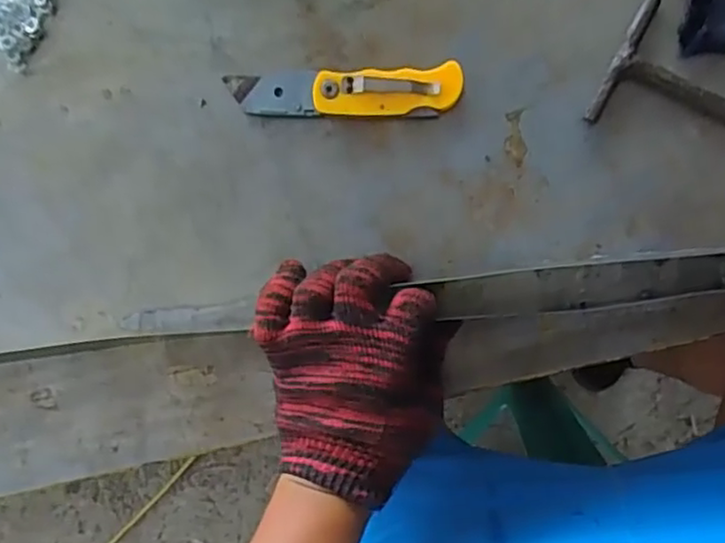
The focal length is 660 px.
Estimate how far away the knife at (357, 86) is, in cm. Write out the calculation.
Opposite edges: (234, 99), (463, 84)
Real size across the view ~ 14.1 cm
Size in the image = sqrt((463 - 234)**2 + (99 - 84)**2) = 229 px
Depth = focal length * real size / size in the image = 660 * 14.1 / 229 = 40.6 cm
